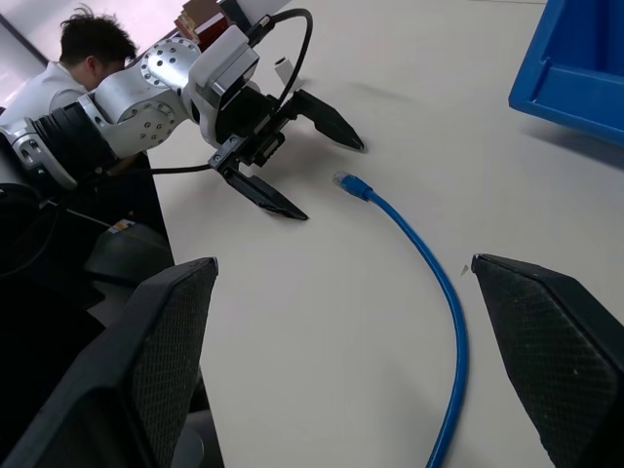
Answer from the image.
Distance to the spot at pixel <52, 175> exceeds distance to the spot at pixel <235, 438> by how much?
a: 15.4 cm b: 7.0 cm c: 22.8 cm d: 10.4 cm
d
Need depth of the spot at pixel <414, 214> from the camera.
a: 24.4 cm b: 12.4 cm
a
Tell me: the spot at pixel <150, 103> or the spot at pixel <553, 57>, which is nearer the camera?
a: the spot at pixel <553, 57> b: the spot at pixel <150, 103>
a
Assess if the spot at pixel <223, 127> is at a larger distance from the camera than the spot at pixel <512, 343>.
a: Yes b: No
a
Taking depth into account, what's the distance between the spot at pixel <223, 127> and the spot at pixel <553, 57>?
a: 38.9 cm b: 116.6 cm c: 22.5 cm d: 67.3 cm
c
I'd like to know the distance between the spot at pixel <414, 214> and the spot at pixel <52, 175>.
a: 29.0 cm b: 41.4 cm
a
